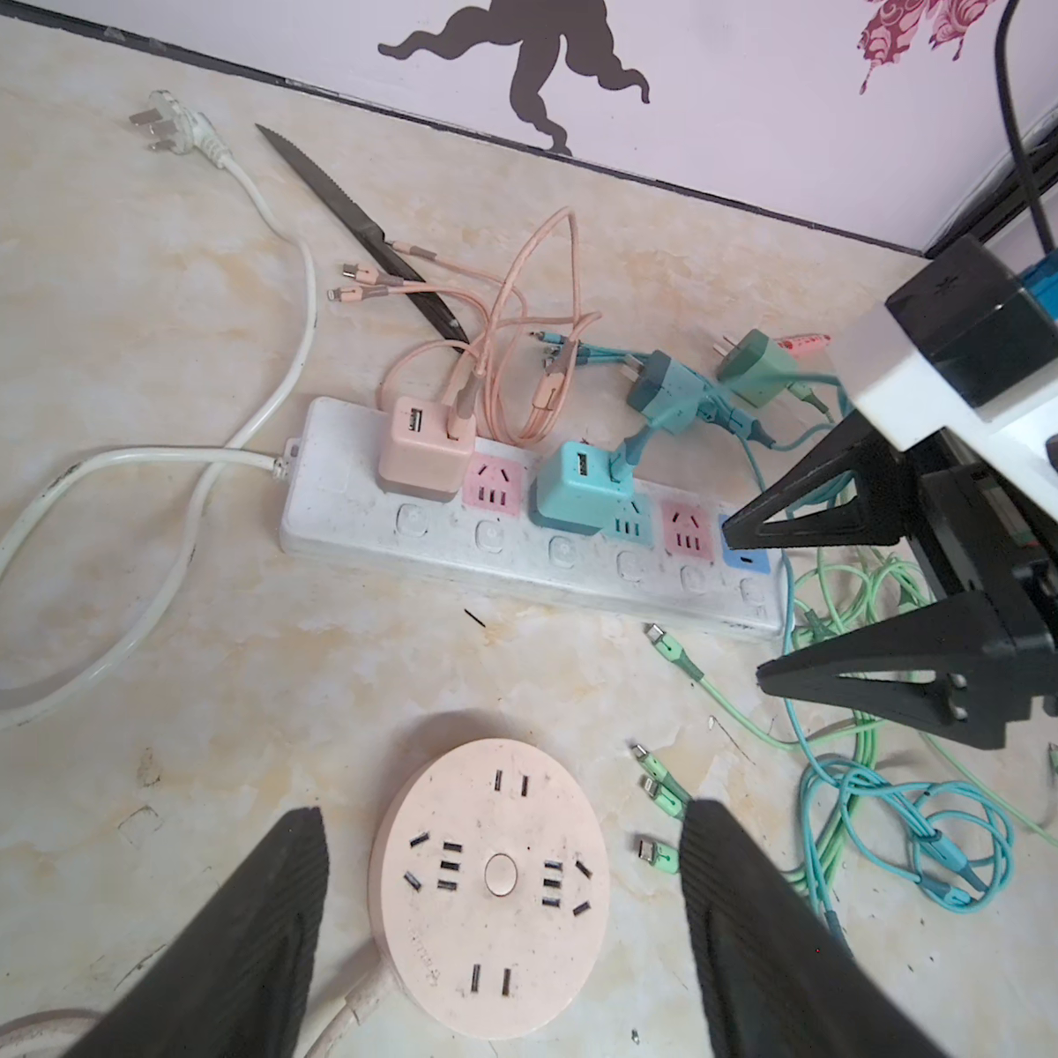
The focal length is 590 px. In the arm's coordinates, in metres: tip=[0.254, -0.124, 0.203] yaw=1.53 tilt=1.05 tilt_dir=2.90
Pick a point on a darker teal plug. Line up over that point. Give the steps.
Darker teal plug: pixel (665, 393)
Going straight down, the gripper lands at: (350, 871)
Offset right in the picture: about 0.180 m
Offset up in the picture: about 0.273 m
Picture right, in the arm's axes = (cos(yaw), sin(yaw)) = (cos(1.53), sin(1.53)) = (0.041, 0.999)
Picture up, in the arm's axes = (-sin(yaw), cos(yaw)) = (-0.999, 0.041)
Move = offset right * picture right + offset up * picture up = 0.180 * (0.041, 0.999) + 0.273 * (-0.999, 0.041) = (-0.265, 0.191) m
Target = tip + move = (0.254, -0.124) + (-0.265, 0.191) = (-0.011, 0.067) m
Distance to move = sqrt((-0.265)^2 + 0.191^2) = 0.327 m
Lined up before the move (within 0.02 m)? 0.327 >= 0.02, so no
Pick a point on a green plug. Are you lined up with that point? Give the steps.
Green plug: pixel (757, 367)
Going straight down, the gripper lands at: (350, 871)
Offset right in the picture: about 0.267 m
Offset up in the picture: about 0.318 m
Picture right, in the arm's axes = (cos(yaw), sin(yaw)) = (cos(1.53), sin(1.53)) = (0.041, 0.999)
Picture up, in the arm's axes = (-sin(yaw), cos(yaw)) = (-0.999, 0.041)
Move = offset right * picture right + offset up * picture up = 0.267 * (0.041, 0.999) + 0.318 * (-0.999, 0.041) = (-0.307, 0.280) m
Target = tip + move = (0.254, -0.124) + (-0.307, 0.280) = (-0.053, 0.156) m
Distance to move = sqrt((-0.307)^2 + 0.280^2) = 0.416 m
Lined up (within 0.02 m)? 0.416 >= 0.02, so no
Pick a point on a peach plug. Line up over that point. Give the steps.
Peach plug: pixel (422, 452)
Going straight down, the gripper lands at: (350, 871)
Offset right in the picture: about 0.004 m
Offset up in the picture: about 0.154 m
Picture right, in the arm's axes = (cos(yaw), sin(yaw)) = (cos(1.53), sin(1.53)) = (0.041, 0.999)
Picture up, in the arm's axes = (-sin(yaw), cos(yaw)) = (-0.999, 0.041)
Move = offset right * picture right + offset up * picture up = 0.004 * (0.041, 0.999) + 0.154 * (-0.999, 0.041) = (-0.154, 0.010) m
Target = tip + move = (0.254, -0.124) + (-0.154, 0.010) = (0.100, -0.114) m
Distance to move = sqrt((-0.154)^2 + 0.010^2) = 0.154 m
Lined up before the move (within 0.02 m)? 0.154 >= 0.02, so no
